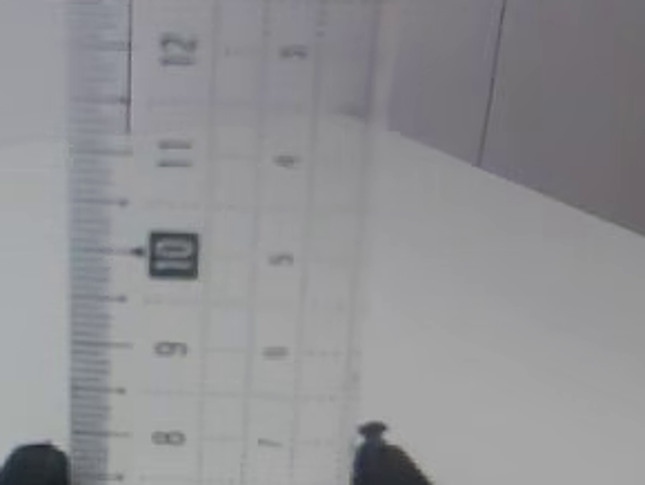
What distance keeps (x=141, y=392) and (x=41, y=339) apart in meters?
0.458

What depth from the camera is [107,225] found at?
0.366ft

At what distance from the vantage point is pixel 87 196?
110mm

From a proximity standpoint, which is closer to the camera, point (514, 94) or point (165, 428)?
point (165, 428)

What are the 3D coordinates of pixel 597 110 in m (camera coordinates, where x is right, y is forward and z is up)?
(0.279, 1.171, 0.136)

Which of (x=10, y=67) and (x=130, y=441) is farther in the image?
(x=10, y=67)

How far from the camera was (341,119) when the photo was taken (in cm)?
11.2

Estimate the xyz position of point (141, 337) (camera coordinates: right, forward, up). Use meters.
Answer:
(-0.019, 0.116, -0.010)

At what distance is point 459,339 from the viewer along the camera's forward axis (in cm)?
60.7

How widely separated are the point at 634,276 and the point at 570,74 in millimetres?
462

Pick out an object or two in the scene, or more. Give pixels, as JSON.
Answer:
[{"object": "clear ruler", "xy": [230, 185]}]

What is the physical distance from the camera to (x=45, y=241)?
67.5 cm

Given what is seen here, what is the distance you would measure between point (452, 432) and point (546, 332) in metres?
0.132

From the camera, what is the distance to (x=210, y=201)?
112mm

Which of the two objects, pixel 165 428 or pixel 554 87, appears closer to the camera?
pixel 165 428

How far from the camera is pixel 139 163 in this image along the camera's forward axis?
11.0 cm

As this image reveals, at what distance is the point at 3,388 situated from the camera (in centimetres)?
50.8
